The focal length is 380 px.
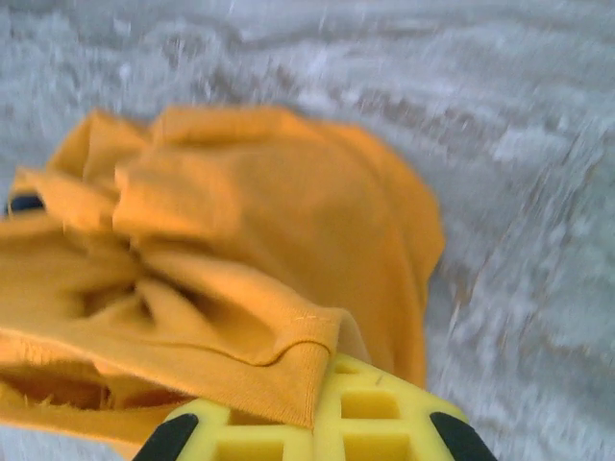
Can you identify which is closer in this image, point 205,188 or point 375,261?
point 205,188

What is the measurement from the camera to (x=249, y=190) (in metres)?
0.207

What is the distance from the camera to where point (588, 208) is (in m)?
0.258

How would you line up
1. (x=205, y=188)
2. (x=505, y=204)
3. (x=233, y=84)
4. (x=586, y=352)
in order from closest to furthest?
(x=205, y=188), (x=586, y=352), (x=505, y=204), (x=233, y=84)

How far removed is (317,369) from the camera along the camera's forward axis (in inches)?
2.88

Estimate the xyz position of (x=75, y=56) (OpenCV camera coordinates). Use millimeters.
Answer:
(-264, -198, 420)

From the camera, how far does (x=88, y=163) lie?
305 mm

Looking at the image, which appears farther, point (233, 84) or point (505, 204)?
point (233, 84)

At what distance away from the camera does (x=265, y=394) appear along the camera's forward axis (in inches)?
2.80

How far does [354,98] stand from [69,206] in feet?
0.774

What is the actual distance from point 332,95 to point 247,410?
1.012ft

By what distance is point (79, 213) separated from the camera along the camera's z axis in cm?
18.8

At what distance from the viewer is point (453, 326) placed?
24.9cm

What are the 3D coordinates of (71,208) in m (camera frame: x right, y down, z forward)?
(-0.121, -0.011, 0.190)

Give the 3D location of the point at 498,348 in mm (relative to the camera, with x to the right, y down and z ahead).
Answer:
(122, 75, 239)

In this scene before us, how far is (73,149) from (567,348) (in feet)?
1.321

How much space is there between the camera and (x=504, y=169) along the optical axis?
0.279 m

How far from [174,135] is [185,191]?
118mm

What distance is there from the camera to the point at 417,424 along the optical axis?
6.0 centimetres

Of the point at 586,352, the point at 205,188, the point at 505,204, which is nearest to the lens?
the point at 205,188

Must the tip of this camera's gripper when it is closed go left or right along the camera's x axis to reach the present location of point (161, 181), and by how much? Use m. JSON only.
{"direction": "left", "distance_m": 0.076}

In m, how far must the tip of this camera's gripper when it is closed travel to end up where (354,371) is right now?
0.017

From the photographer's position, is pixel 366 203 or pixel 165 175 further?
pixel 366 203

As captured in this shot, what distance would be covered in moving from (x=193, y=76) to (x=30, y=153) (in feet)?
0.612

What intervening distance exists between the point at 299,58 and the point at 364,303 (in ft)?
0.814

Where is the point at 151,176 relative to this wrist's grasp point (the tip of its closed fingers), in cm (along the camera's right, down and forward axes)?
(-8.2, -6.4, 10.0)

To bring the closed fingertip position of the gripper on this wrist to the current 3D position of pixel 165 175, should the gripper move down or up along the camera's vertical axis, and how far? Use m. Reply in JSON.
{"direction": "up", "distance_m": 0.065}
